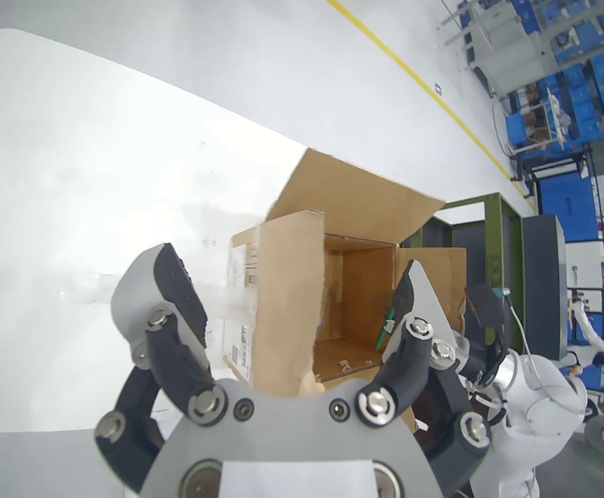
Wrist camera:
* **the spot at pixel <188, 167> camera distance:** 0.413 m.
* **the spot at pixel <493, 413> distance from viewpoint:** 0.325 m.
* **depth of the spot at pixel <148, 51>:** 0.911 m.
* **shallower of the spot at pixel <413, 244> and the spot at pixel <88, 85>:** The spot at pixel <88, 85>.
